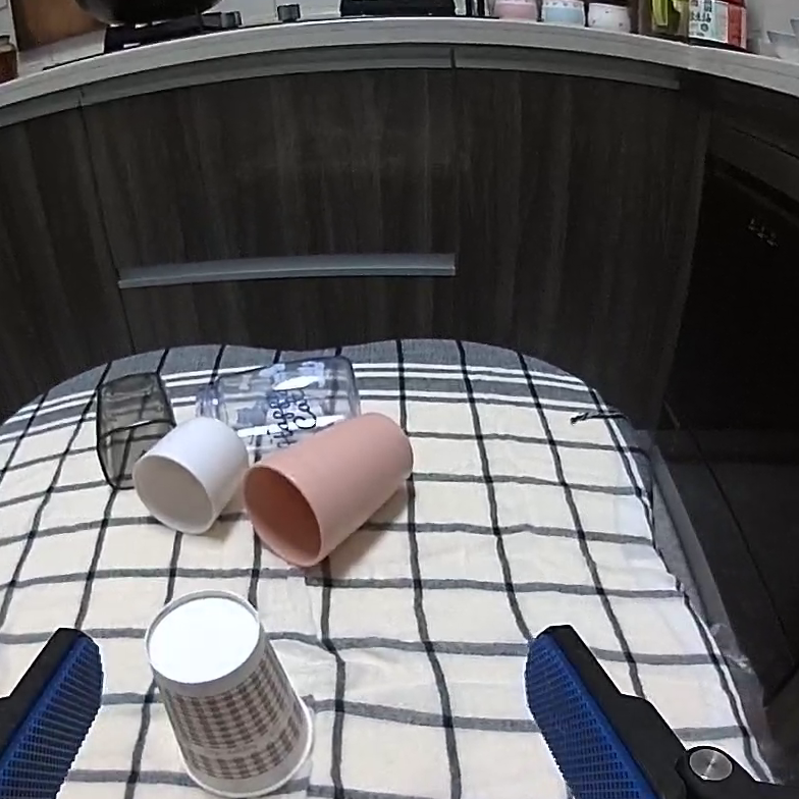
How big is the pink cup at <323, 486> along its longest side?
12.2 cm
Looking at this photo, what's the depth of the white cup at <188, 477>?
41.1 cm
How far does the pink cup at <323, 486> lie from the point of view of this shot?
37.5 cm
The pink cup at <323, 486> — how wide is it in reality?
6.5 cm
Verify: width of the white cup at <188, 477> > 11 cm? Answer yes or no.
No
